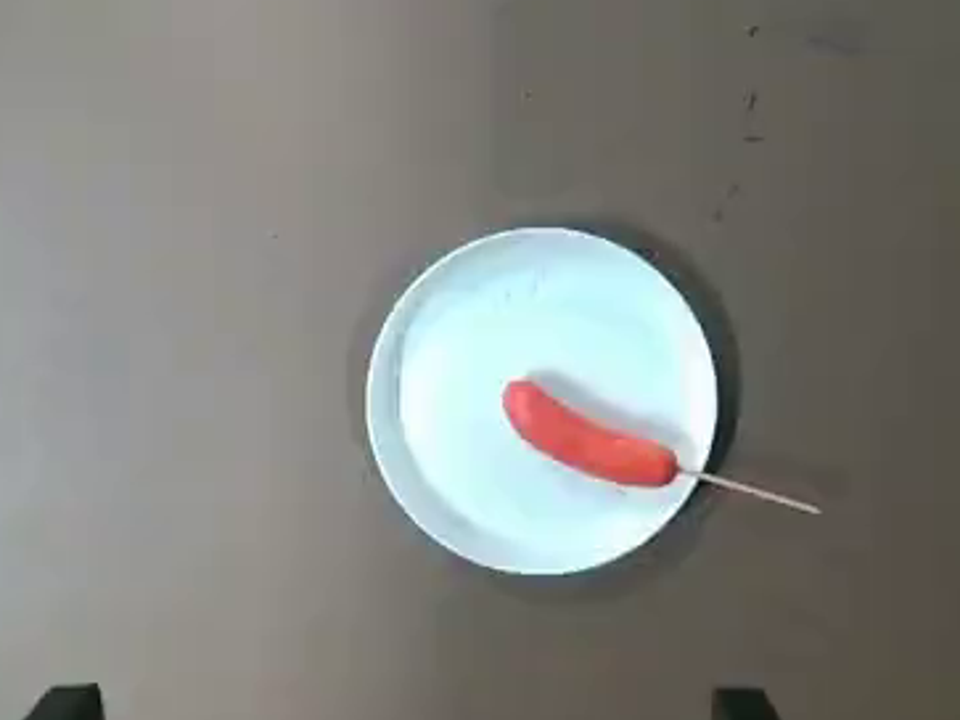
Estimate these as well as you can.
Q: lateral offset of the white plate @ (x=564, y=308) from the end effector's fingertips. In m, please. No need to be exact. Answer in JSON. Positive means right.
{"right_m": 0.06}
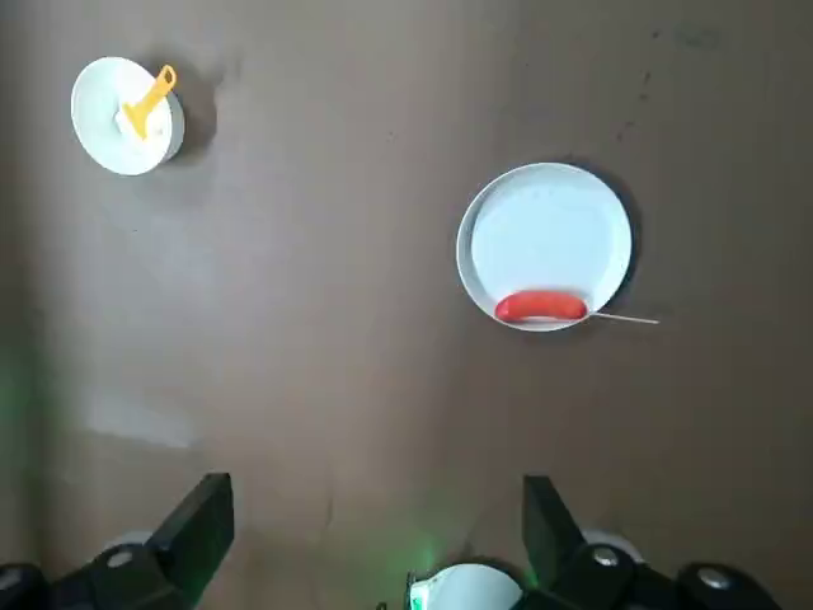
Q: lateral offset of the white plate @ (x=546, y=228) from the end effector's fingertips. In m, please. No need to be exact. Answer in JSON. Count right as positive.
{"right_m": 0.16}
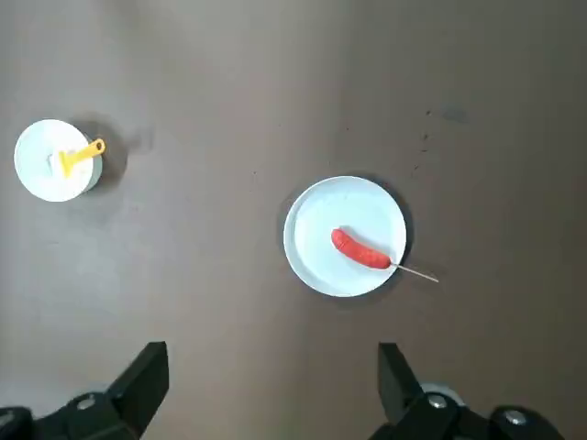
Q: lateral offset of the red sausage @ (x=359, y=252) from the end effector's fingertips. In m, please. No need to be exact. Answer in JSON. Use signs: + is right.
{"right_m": 0.10}
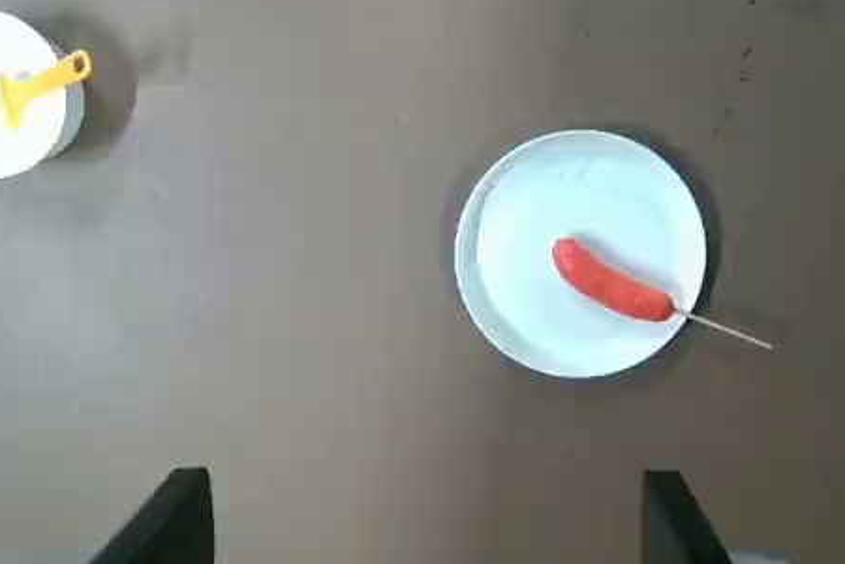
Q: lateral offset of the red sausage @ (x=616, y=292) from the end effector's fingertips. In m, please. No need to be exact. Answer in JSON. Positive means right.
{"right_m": 0.11}
